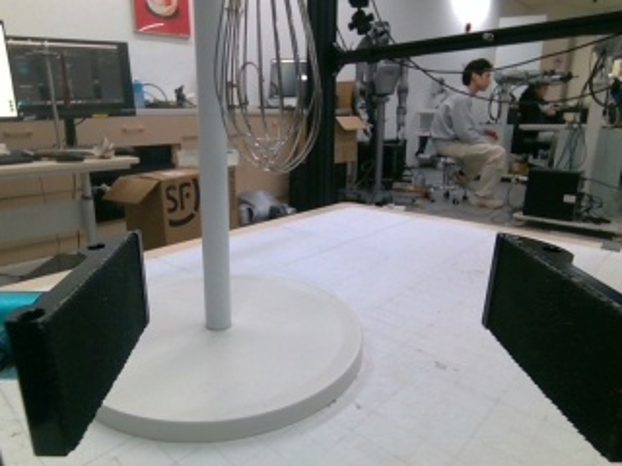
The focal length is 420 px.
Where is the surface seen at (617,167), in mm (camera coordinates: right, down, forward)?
(2095, -448, 3076)

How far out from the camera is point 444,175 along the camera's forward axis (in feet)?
13.201

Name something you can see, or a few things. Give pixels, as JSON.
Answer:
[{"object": "whisk", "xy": [267, 82]}]

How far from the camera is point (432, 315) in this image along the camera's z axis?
0.361 meters

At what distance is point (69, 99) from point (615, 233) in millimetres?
3184

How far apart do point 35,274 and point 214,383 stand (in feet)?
7.011

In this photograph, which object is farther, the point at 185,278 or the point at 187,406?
the point at 185,278

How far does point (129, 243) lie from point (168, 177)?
182.5 cm

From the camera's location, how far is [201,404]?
22.5 centimetres

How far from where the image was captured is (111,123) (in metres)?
2.435

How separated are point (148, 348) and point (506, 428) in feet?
0.723

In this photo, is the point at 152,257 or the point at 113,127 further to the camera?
the point at 113,127

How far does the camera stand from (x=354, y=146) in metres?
3.639

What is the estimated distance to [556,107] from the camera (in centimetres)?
489.8

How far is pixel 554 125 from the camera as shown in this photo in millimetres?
4833

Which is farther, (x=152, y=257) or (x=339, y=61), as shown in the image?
(x=339, y=61)

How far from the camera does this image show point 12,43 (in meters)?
1.500

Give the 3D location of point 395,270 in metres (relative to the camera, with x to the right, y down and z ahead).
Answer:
(0.089, 0.041, 0.463)
